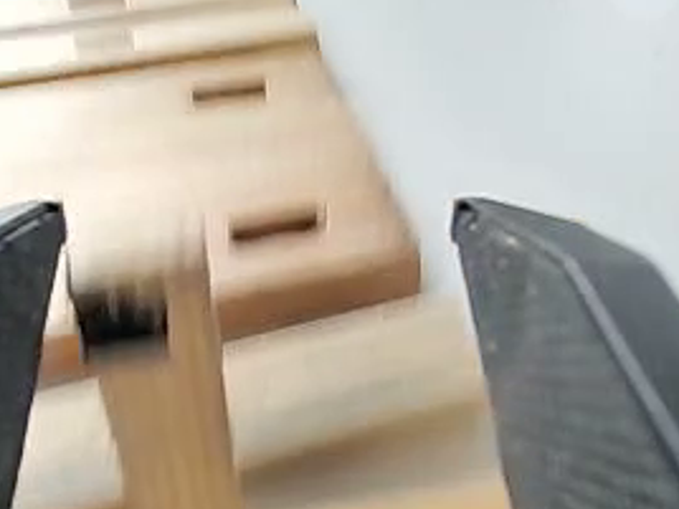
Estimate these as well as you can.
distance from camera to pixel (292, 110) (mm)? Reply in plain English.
Looks like 346 mm.
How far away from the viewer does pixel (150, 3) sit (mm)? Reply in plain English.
Estimated at 408 mm.
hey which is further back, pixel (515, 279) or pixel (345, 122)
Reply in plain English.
Pixel (345, 122) is further away.
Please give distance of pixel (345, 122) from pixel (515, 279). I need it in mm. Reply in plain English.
They're about 262 mm apart.
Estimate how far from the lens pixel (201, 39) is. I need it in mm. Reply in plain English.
Looks like 383 mm.
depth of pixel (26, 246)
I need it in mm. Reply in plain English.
89 mm.
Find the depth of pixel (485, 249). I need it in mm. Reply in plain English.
Estimated at 95 mm.
